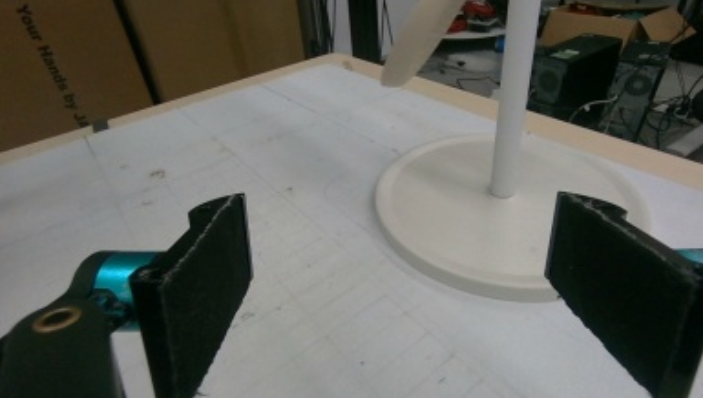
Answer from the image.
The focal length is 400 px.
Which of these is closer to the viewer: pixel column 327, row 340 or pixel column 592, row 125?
pixel column 327, row 340
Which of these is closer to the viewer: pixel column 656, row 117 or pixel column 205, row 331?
pixel column 205, row 331
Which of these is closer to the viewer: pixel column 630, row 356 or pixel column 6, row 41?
pixel column 630, row 356
